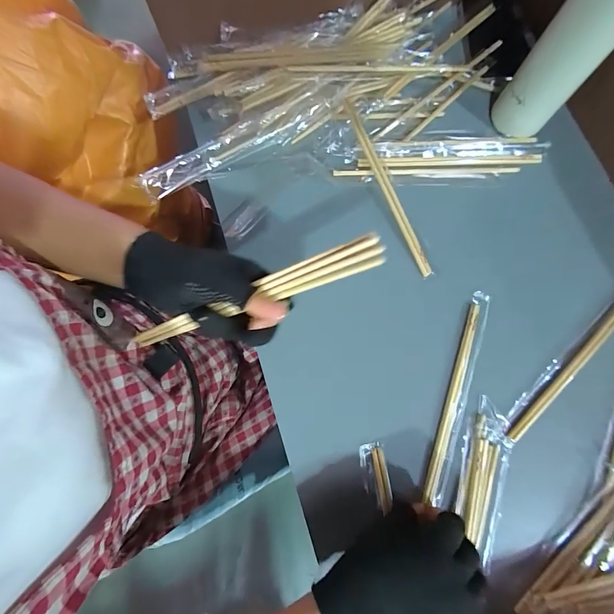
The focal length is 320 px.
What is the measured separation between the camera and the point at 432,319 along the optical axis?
387 mm

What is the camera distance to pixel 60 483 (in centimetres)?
18.7

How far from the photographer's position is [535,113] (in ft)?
1.282

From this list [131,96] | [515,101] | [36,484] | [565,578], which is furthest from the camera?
[131,96]

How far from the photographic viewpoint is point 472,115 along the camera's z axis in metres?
0.435

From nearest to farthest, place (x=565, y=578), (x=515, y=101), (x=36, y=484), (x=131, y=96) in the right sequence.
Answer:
(x=36, y=484) < (x=565, y=578) < (x=515, y=101) < (x=131, y=96)

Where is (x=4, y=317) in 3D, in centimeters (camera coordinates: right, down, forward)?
(-18.2, 0.6, 19.4)

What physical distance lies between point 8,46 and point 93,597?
1016mm

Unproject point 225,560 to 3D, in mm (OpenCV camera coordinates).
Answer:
(-193, 603, 767)

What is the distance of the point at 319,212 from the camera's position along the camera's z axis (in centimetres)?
40.6

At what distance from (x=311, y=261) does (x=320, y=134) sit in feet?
0.770

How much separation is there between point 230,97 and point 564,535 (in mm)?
620

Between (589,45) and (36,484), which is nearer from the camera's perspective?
(36,484)

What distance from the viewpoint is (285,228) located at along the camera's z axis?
1.361 feet

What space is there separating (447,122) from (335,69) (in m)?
0.162

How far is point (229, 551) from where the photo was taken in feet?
2.557

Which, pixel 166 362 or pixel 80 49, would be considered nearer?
pixel 166 362

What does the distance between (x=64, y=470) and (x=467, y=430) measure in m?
0.352

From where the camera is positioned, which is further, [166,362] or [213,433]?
[213,433]

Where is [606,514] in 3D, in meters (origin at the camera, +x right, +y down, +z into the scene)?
(0.298, 0.205, 0.320)

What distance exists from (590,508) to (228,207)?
51.5 cm

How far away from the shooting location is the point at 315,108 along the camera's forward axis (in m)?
0.411

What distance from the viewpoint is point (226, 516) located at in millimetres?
841
